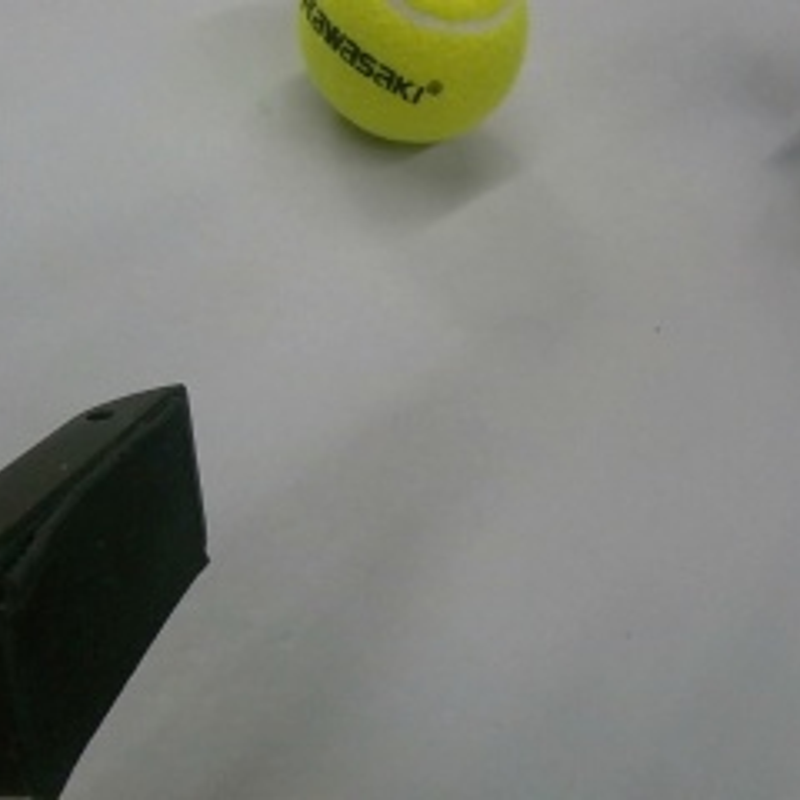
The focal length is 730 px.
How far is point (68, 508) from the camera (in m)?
0.067
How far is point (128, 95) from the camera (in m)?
0.209
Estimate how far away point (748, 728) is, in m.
0.176
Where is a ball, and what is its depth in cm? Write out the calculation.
Location: (418, 61)
Edge pixels: (311, 73), (518, 73)
Apparent size = 518 - 311 = 207 px
Physical size ≈ 5.7 cm
Depth = focal length × physical size / apparent size = 730 × 5.7 / 207 = 20.1 cm
